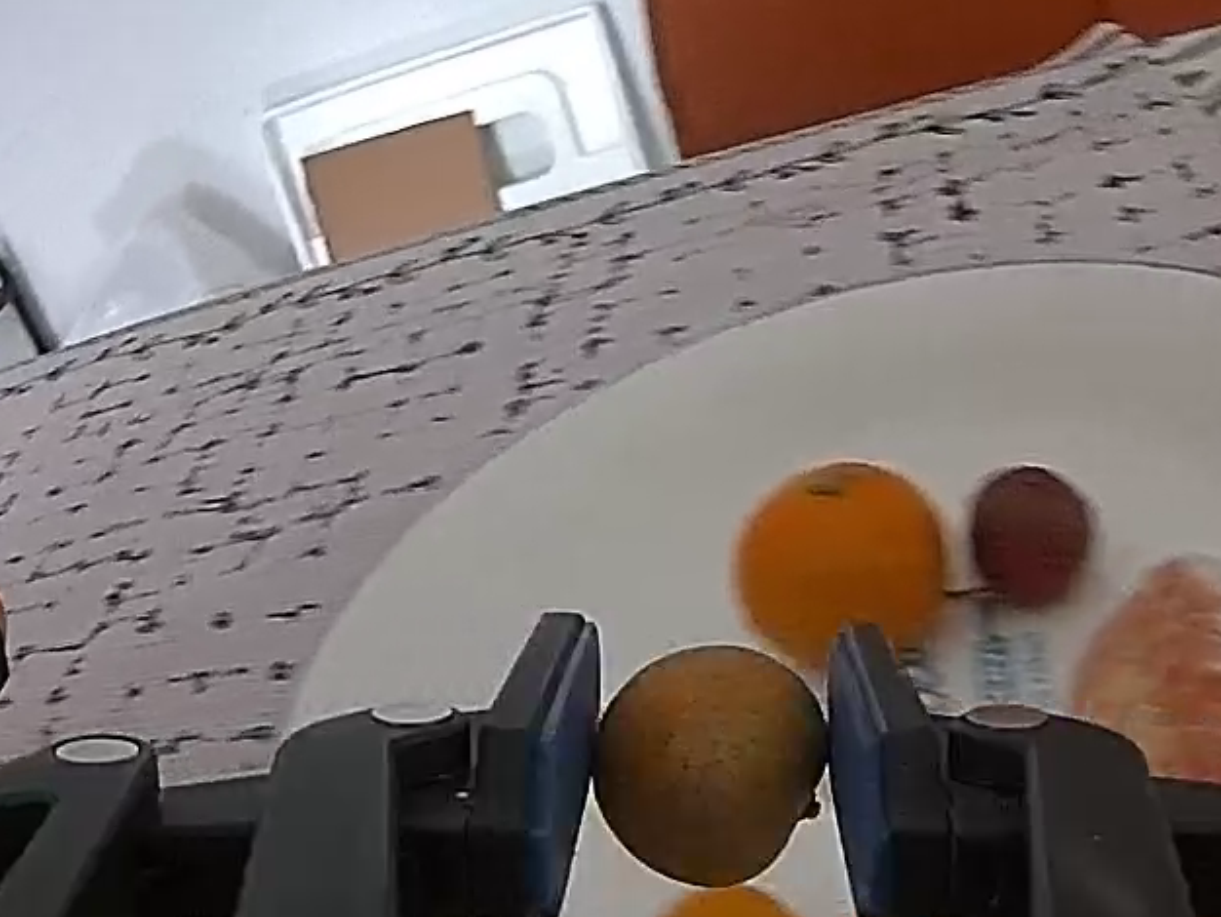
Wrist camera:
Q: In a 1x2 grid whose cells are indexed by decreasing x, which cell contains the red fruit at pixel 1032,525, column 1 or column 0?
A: column 0
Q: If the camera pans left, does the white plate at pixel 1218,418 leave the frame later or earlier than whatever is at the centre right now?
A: earlier
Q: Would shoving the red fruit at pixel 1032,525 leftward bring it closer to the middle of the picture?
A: yes
